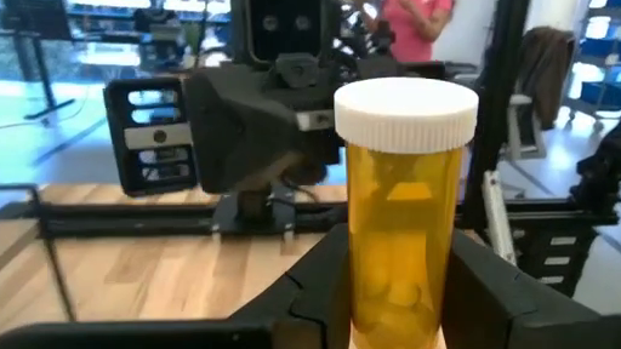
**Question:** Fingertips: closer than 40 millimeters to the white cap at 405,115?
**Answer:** Nope.

